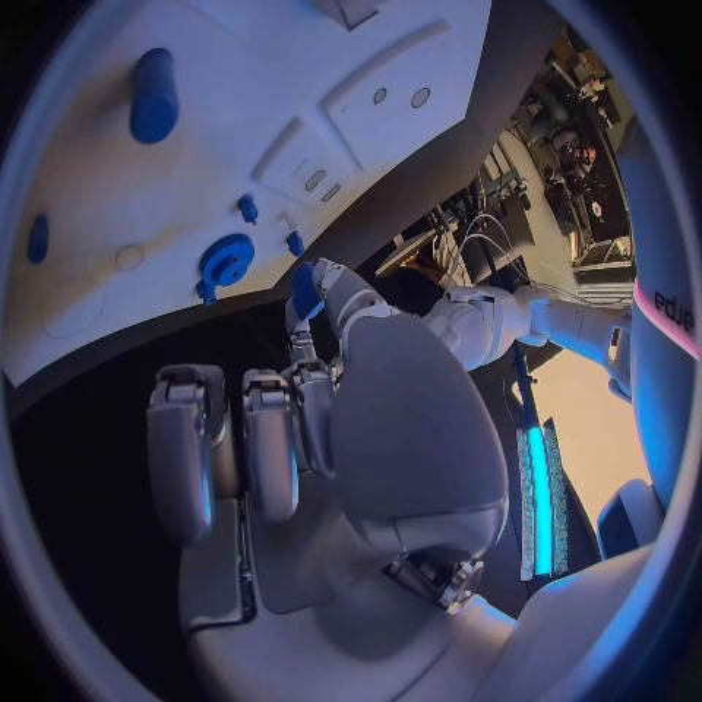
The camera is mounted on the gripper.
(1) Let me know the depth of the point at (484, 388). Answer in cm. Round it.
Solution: Approx. 204 cm
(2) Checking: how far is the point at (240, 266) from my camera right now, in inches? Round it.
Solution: Approx. 7 in
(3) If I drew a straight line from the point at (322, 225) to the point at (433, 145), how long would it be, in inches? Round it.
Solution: Approx. 8 in
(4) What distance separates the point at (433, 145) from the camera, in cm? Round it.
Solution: Approx. 21 cm
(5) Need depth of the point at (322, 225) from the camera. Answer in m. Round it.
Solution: Approx. 0.27 m
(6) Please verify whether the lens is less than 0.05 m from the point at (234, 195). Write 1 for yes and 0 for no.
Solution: 0
